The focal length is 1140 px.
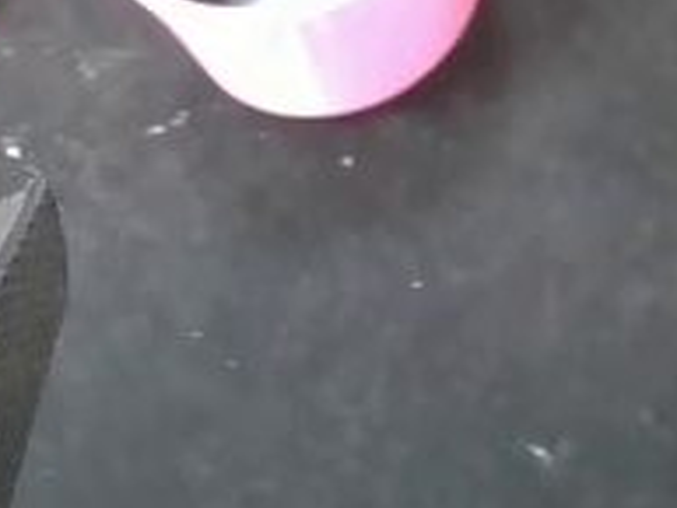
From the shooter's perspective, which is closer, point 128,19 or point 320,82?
point 320,82

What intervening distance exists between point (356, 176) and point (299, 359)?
1.89 inches

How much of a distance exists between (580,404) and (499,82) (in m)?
0.084

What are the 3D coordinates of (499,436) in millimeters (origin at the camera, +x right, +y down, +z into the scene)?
(37, 41, 254)

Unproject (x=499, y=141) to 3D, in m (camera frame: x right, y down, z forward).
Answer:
(0.040, -0.027, 0.278)

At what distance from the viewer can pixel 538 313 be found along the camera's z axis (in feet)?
0.855

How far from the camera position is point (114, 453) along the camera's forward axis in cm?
28.0

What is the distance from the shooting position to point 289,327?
278mm

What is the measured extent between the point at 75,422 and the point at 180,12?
10.5cm

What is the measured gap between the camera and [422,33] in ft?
0.892

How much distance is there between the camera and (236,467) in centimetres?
27.0

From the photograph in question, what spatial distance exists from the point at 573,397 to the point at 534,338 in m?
0.016

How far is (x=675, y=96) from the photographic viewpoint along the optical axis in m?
0.269

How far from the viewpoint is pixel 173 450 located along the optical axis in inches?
10.86

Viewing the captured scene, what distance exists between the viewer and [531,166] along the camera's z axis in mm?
273

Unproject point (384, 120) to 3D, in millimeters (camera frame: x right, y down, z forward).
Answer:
(12, -33, 289)

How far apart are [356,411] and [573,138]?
0.083 meters

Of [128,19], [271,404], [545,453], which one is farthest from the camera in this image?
[128,19]

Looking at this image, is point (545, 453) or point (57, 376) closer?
point (545, 453)

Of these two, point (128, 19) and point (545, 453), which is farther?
point (128, 19)

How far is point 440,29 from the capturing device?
276 mm

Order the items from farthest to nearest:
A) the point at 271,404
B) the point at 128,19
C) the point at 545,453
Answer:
1. the point at 128,19
2. the point at 271,404
3. the point at 545,453

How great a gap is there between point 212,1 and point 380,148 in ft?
0.225
